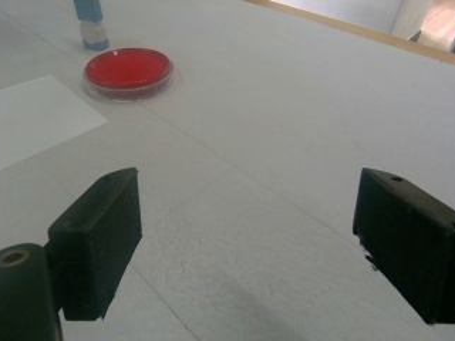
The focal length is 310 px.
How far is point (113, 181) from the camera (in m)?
0.09
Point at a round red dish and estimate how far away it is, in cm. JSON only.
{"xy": [127, 73], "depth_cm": 27.3}
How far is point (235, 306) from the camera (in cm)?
14.1
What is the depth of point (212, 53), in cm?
33.9
